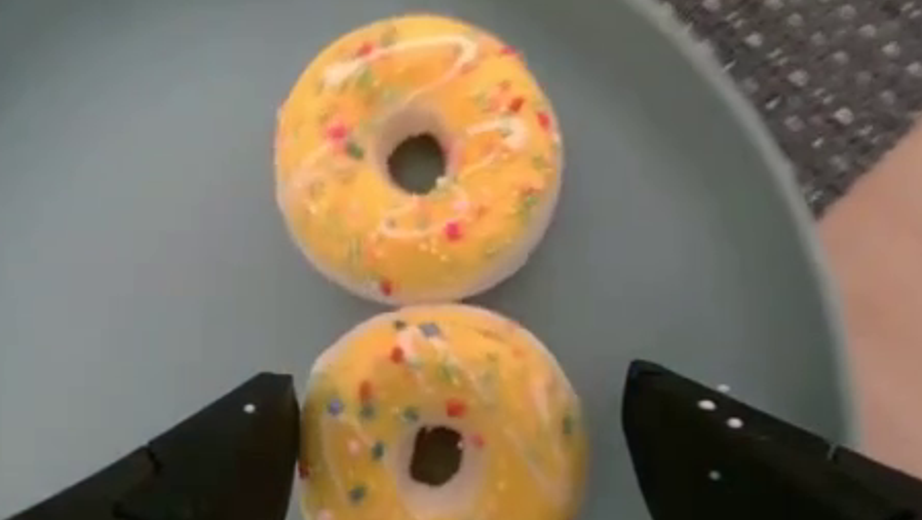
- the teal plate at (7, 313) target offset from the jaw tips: 8.6 cm to the left; 0.4 cm up; 2.1 cm forward
